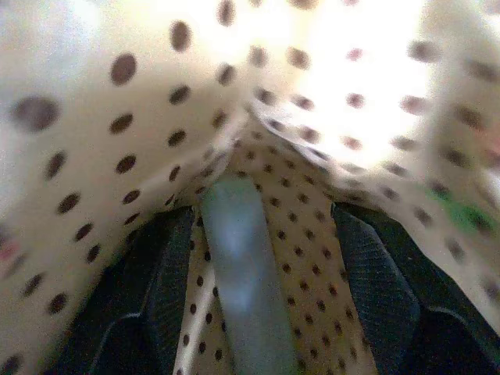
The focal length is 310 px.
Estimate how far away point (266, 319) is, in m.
0.115
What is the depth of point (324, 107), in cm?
7.9
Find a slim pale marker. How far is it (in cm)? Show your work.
Position in the image: (243, 273)
Edges: (216, 284), (278, 271)
Size in the image = sqrt((278 - 216)^2 + (284 - 271)^2) = 63 px
Physical size: about 2.4 cm
Distance from the camera = focal length * physical size / size in the image = 310 * 2.4 / 63 = 11.8 cm
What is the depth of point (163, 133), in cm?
6.8
